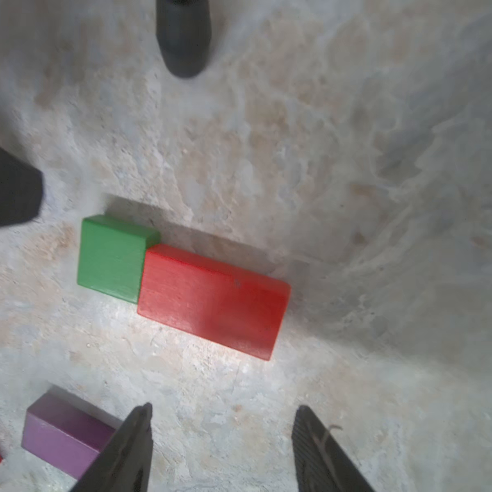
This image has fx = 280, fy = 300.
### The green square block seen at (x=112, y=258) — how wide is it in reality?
Something like 3.1 cm.

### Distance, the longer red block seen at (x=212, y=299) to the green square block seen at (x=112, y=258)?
Approximately 4.7 cm.

